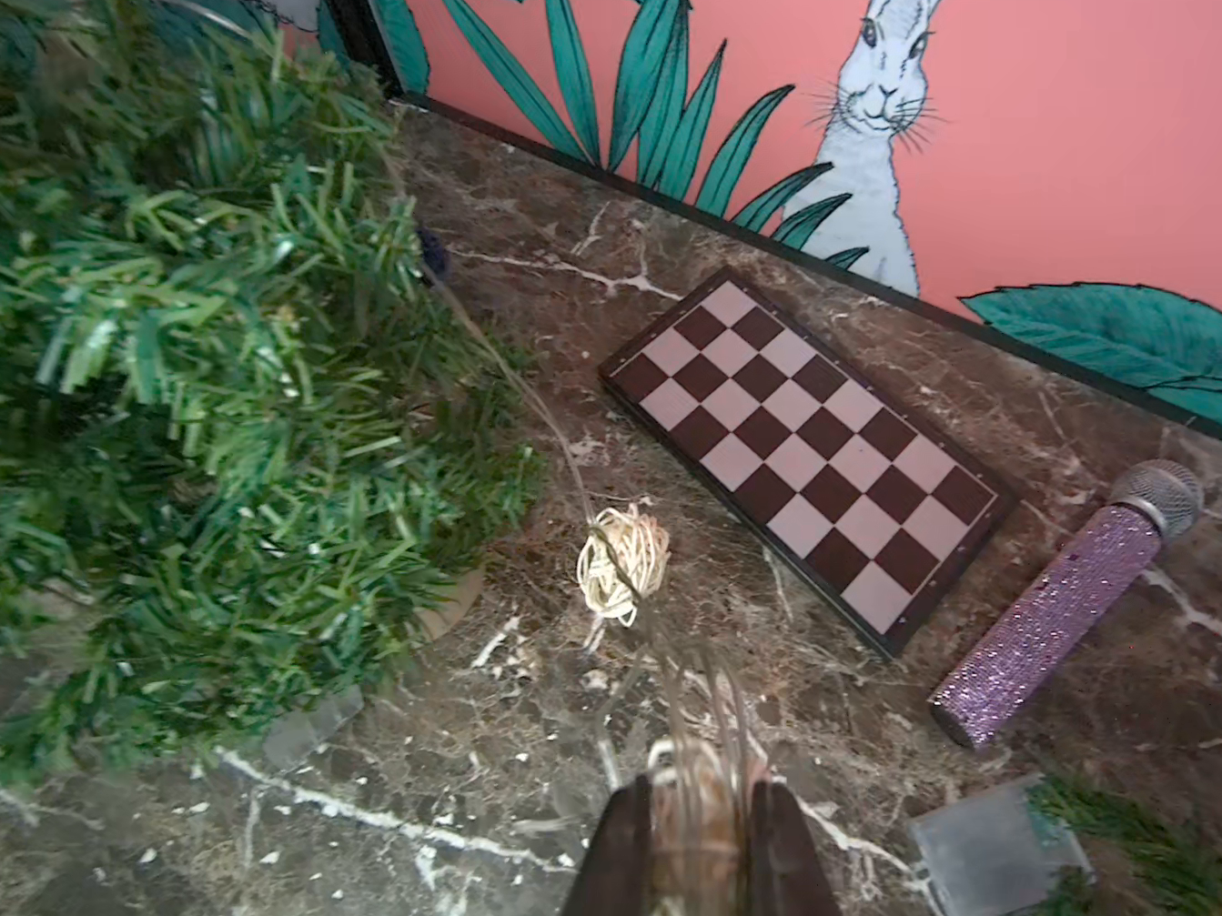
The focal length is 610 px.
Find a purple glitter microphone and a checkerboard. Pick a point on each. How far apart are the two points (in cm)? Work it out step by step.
Purple glitter microphone: at (986, 689), depth ≈ 35.8 cm
Checkerboard: at (853, 488), depth ≈ 41.9 cm
Difference across the image ≈ 12.5 cm
Depth difference = 41.9 - 35.8 = 6.1 cm
Straight-line distance = sqrt(difference across the image^2 + depth difference^2) = sqrt(12.5^2 + 6.1^2) = 13.9 cm
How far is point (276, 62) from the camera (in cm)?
18.2
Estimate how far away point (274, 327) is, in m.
0.16
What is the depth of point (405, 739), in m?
0.38
